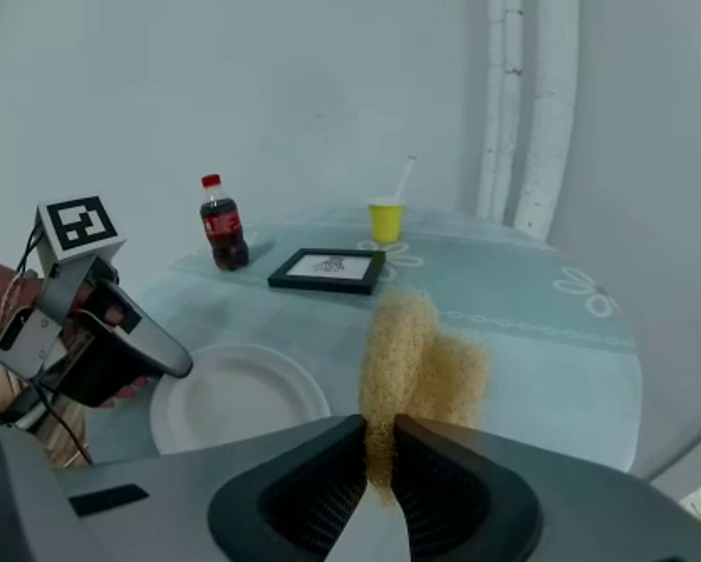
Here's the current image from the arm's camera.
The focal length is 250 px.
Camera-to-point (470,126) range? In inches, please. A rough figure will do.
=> ~31 inches
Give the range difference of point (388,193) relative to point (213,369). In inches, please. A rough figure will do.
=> ~26 inches
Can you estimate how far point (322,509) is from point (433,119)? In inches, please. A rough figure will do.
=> ~39 inches
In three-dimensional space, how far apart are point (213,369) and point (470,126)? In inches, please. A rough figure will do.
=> ~40 inches
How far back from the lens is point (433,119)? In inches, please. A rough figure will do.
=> ~30 inches
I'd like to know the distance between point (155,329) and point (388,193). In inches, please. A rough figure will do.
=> ~33 inches
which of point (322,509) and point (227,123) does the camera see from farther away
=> Point (227,123)
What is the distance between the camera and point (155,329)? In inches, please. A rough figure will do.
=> ~8 inches
